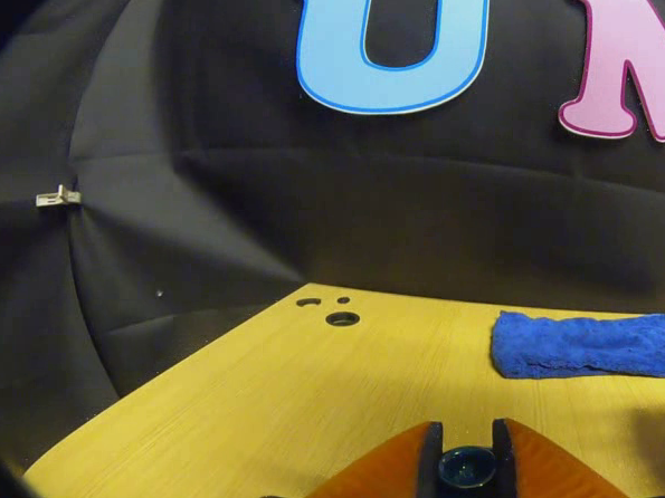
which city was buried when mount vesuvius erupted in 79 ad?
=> pompeii was buried, along with nearby towns like herculaneum.
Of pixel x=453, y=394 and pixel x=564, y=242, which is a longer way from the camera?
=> Measured from the camera, the farther of pixel x=453, y=394 and pixel x=564, y=242 is pixel x=564, y=242.
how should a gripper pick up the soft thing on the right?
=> pinch a raised fold or edge of it and lift slowly so it doesn't slip out.
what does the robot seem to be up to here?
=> it's hard to say for sure, but it looks like some kind of tabletop manipulation with the gripper.
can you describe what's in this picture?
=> a yellowish wooden tabletop sits in front of a black sheet with big pastel letters on it. there's a folded blue cloth on the right side of the table, and an orange and black gripper holding or hovering over something round and dark at the bottom. a few dark holes or marks show near the table's far corner.
